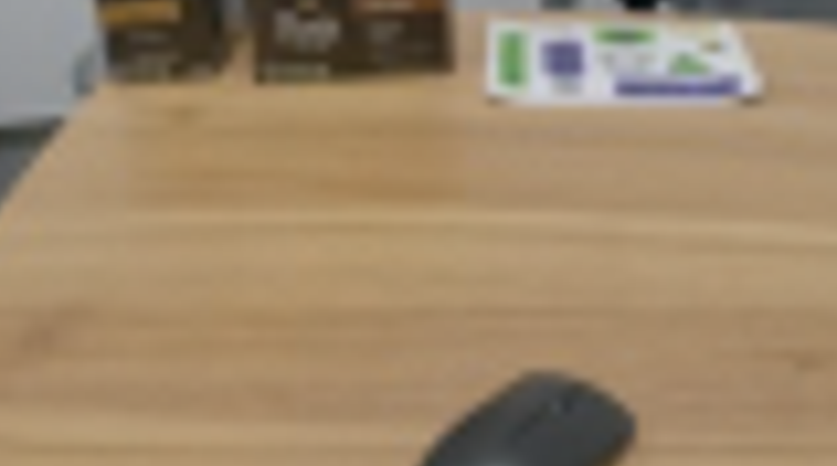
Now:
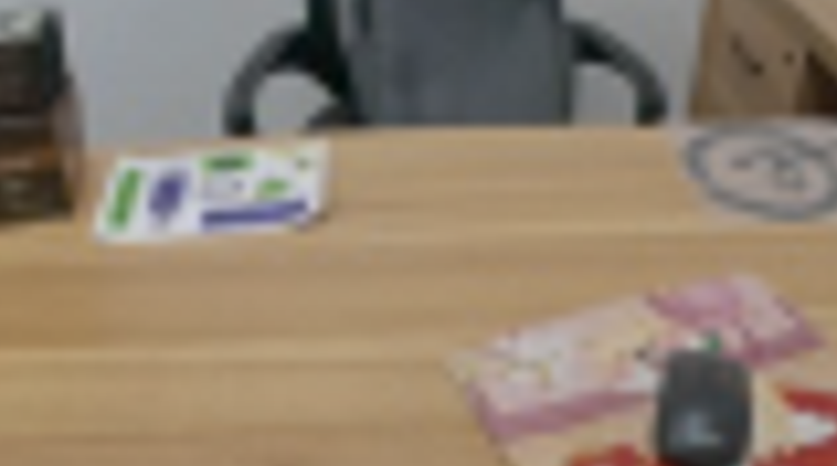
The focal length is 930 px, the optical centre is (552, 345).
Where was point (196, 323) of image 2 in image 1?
[646, 193]
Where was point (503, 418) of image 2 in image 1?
out of view
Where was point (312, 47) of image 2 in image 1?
out of view
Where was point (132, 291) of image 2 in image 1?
[556, 154]
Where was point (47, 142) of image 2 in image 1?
out of view
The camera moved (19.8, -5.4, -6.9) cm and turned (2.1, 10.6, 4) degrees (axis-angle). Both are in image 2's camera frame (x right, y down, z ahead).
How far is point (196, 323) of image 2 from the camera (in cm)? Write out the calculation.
Same point in image 1: (646, 193)
Lens distortion: too large to triangulate
Estimated depth ≈ 61.6 cm
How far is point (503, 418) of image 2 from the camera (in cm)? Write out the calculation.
Same point in image 1: out of view, so can't triangulate
Estimated depth ≈ 57.0 cm
